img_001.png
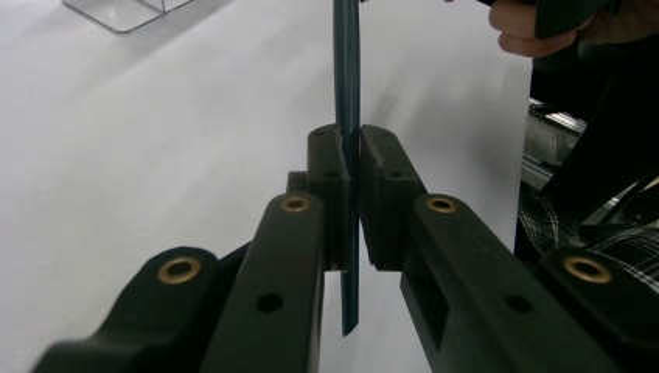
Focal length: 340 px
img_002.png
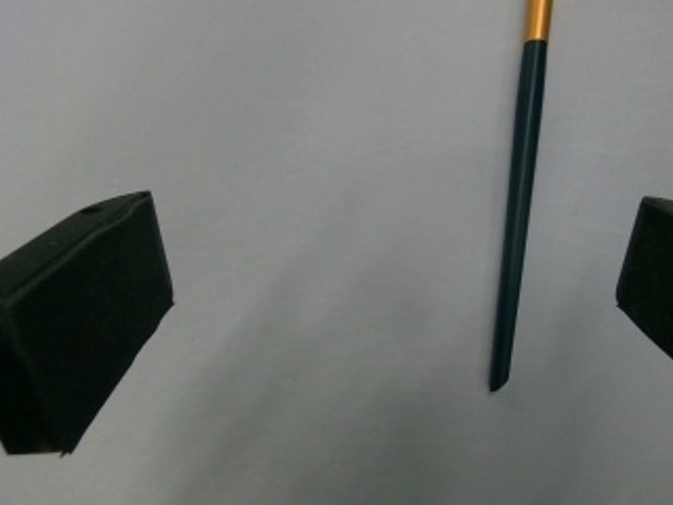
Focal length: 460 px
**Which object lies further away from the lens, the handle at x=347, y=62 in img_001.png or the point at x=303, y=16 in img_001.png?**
I think the point at x=303, y=16 in img_001.png.

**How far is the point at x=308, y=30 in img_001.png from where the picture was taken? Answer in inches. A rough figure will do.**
12 in, roughly.

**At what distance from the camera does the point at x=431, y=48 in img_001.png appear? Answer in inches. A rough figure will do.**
It's 14 in away.

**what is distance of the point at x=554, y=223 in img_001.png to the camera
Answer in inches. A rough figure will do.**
Approximately 12 in.

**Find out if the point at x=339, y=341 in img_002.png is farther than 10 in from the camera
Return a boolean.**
False

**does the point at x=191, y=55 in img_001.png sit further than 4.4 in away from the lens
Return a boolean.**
True

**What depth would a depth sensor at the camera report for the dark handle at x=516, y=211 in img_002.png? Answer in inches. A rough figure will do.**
Close to 5 in.

